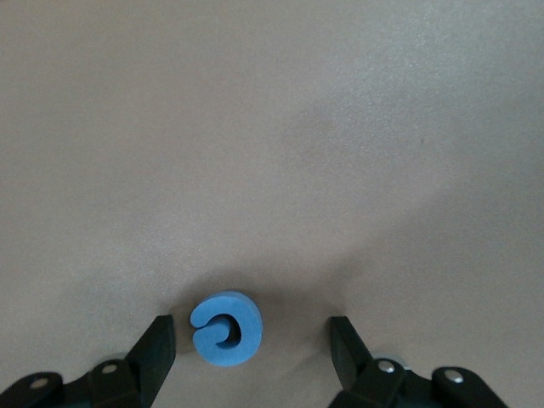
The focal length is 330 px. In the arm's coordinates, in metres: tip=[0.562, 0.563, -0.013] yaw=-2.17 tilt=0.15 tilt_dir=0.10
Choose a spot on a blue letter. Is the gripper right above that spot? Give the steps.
Blue letter: at (226, 329)
Going straight down, the gripper lands at: (252, 325)
Gap right in the image ≈ -0.008 m
Gap up in the image ≈ 0.006 m
Image right, in the arm's axes = (cos(yaw), sin(yaw)) = (cos(-2.17), sin(-2.17)) = (-0.564, -0.826)
Image up, in the arm's axes = (-sin(yaw), cos(yaw)) = (0.826, -0.564)
Move = gap right × image right + gap up × image up = -0.008 × (-0.564, -0.826) + 0.006 × (0.826, -0.564) = (0.009, 0.003) m
Target = tip + move = (0.562, 0.563) + (0.009, 0.003) = (0.571, 0.566) m
Length of the move = √(0.009² + 0.003²) = 0.009 m
Lined up (within 0.02 m)? 0.009 < 0.02, so yes
